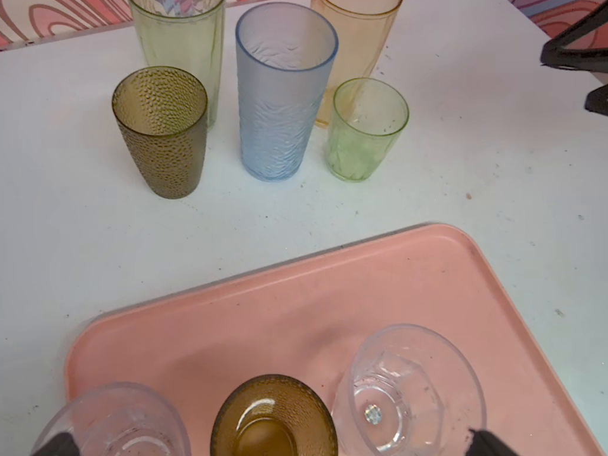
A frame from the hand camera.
1. If the amber tumbler near (159, 103) were shoved sideways into the tall blue-grey tumbler near (286, 39), which side of the amber tumbler near (159, 103) would take the hit, left or right, as the camera sees it?
[A] left
[B] right
B
2. If this camera image were flipped horizontally once, which side of the tall blue-grey tumbler near (286, 39) would the amber tumbler near (159, 103) be on: right or left?
[A] left
[B] right
B
3. Where should a robot be, right or left of the pink tray near (191, 343), to push it away from the side edge of the picture it's nearest?
[A] left
[B] right
A
